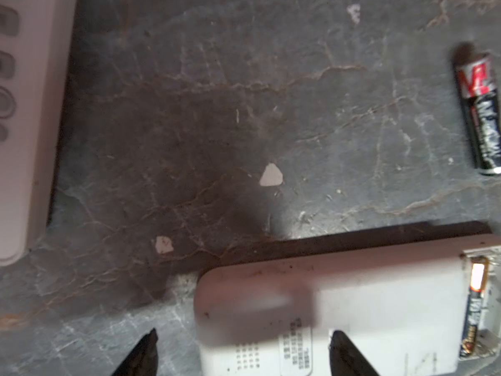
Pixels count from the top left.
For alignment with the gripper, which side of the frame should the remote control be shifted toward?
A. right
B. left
B
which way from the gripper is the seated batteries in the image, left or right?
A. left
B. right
B
